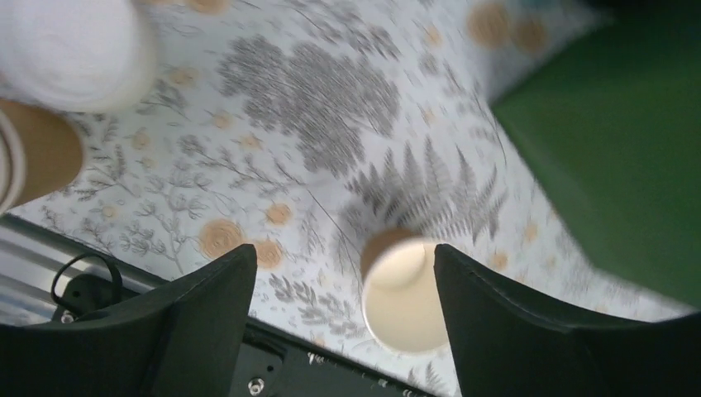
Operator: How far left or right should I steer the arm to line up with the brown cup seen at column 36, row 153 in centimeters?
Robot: 19.9 cm left.
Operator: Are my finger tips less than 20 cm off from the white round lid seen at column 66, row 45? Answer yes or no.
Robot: No.
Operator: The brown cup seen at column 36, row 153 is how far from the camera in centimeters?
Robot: 22.4 cm.
